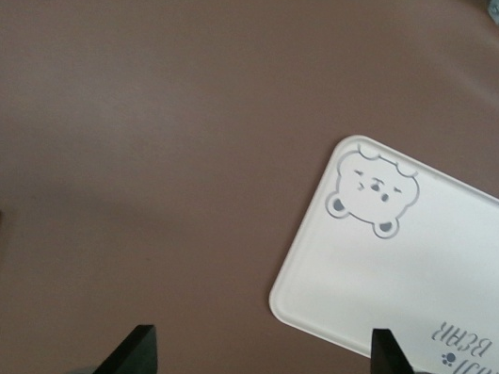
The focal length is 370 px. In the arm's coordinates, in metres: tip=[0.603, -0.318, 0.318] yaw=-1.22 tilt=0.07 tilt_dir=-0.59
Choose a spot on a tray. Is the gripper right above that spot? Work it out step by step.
Tray: at (402, 249)
Where the gripper would land: (267, 245)
Error right in the picture ~ 0.182 m
Error up in the picture ~ -0.010 m
Picture right, in the arm's axes = (cos(yaw), sin(yaw)) = (cos(-1.22), sin(-1.22)) = (0.344, -0.939)
Picture up, in the arm's axes = (-sin(yaw), cos(yaw)) = (0.939, 0.344)
Move = error right * picture right + error up * picture up = 0.182 * (0.344, -0.939) + (-0.010) * (0.939, 0.344) = (0.053, -0.174) m
New position = tip + move = (0.603, -0.318) + (0.053, -0.174) = (0.656, -0.492) m
Distance to move = sqrt(0.053**2 + (-0.174)**2) = 0.182 m
Lined up (within 0.02 m)? 0.182 >= 0.02, so no
